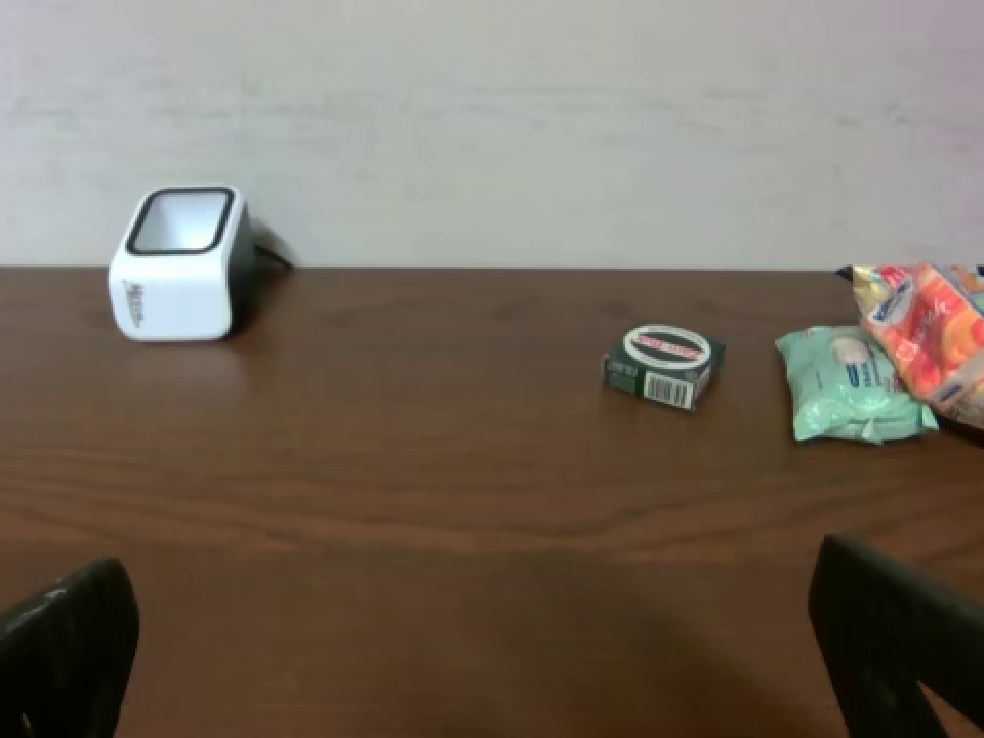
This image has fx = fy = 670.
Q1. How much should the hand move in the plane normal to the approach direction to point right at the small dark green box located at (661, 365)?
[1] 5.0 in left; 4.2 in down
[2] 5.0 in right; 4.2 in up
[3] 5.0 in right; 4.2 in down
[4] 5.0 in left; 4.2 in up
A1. [3]

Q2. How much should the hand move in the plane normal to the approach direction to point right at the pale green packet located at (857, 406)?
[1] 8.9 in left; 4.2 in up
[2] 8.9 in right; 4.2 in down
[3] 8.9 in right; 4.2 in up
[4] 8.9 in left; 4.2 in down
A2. [2]

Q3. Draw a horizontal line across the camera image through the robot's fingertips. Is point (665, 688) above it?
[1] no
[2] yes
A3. [1]

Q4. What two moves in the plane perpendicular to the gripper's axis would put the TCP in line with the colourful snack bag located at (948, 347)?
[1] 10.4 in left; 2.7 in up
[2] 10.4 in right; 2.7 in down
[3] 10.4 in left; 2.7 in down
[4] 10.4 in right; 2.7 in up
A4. [2]

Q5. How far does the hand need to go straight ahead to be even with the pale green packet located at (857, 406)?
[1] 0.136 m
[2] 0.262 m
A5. [2]

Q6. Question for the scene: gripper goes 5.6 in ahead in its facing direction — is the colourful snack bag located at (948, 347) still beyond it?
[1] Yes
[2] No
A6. [1]

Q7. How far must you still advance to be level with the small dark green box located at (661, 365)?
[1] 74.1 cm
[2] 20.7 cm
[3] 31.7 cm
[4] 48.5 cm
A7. [3]

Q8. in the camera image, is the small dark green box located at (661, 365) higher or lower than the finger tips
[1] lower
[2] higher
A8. [2]

